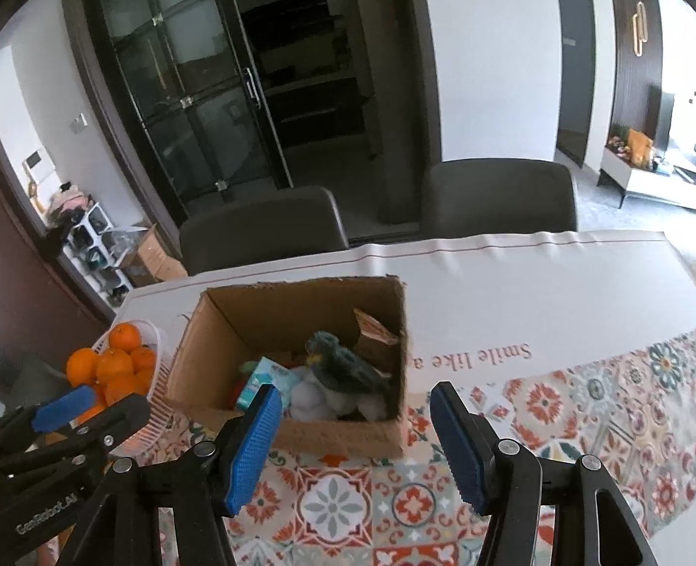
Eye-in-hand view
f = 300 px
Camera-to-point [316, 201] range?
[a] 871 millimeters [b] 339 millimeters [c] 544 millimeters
c
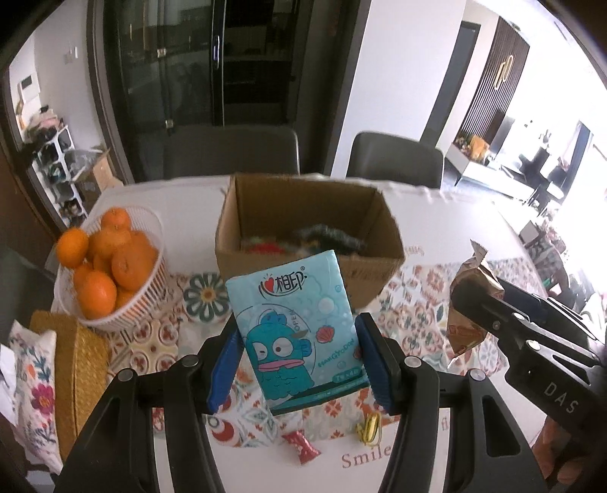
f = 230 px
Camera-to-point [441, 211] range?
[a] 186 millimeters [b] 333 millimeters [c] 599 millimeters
c
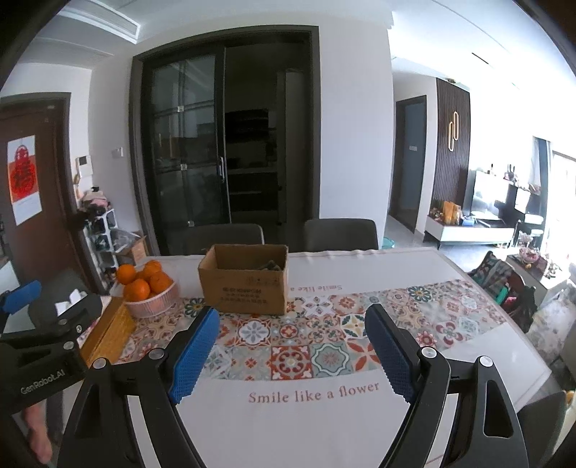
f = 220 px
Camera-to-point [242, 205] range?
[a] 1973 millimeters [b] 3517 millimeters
b
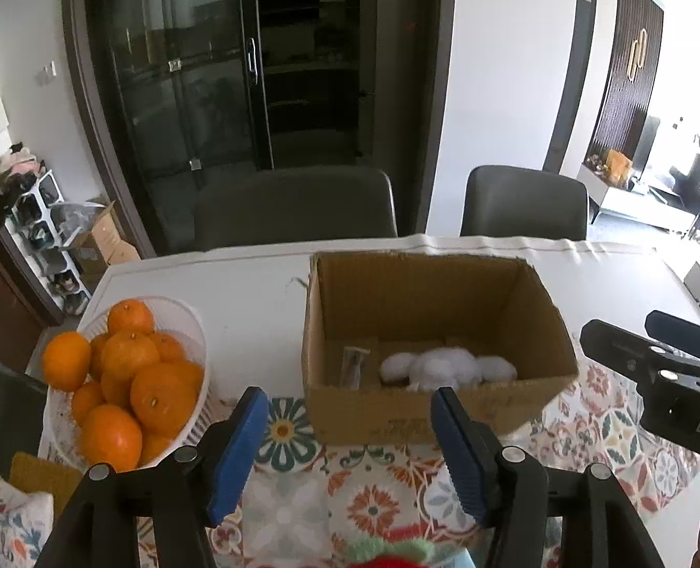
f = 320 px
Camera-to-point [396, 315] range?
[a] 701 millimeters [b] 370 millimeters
b
